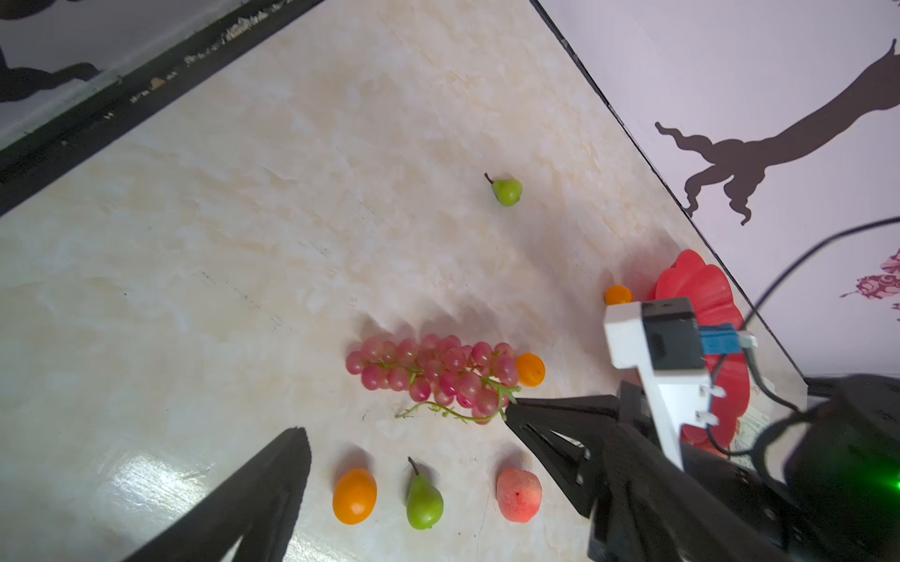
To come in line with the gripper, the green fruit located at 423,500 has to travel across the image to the right.
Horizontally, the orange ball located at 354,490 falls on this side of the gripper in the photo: left
